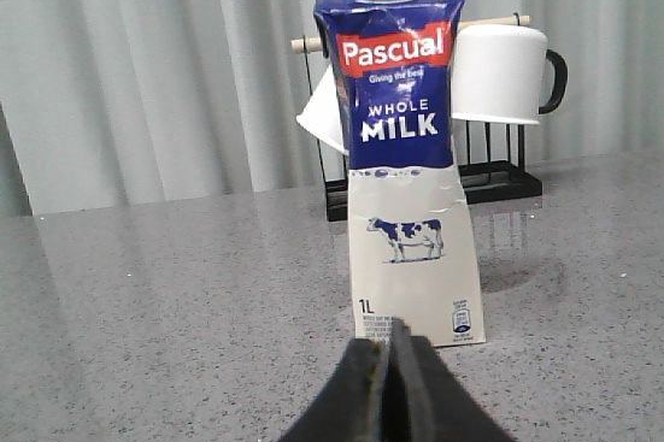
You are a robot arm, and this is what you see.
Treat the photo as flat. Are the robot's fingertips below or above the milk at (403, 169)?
below
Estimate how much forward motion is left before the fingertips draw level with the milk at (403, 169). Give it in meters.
~0.189 meters
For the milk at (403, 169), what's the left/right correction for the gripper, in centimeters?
1.1 centimeters to the right
